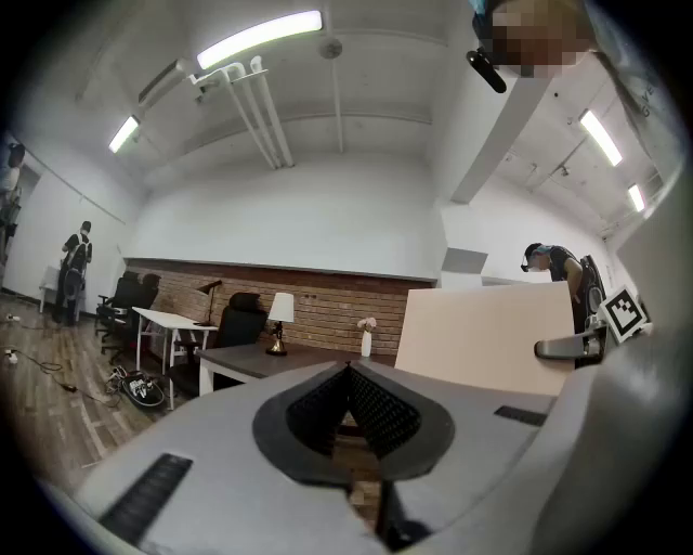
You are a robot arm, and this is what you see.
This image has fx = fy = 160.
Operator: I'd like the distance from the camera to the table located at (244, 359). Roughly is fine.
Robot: 2 feet or so.
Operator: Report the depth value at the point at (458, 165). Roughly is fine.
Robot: The camera is 4 feet from the point at (458, 165).
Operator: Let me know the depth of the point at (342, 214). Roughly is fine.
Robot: Roughly 5 feet.
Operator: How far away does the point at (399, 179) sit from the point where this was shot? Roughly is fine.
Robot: Around 6 feet.
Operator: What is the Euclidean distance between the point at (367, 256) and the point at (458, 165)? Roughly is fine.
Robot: Around 4 feet.
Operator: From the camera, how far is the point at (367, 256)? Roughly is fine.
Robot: Its depth is about 5 feet.
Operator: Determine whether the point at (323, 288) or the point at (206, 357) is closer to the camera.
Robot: The nearer one is the point at (206, 357).
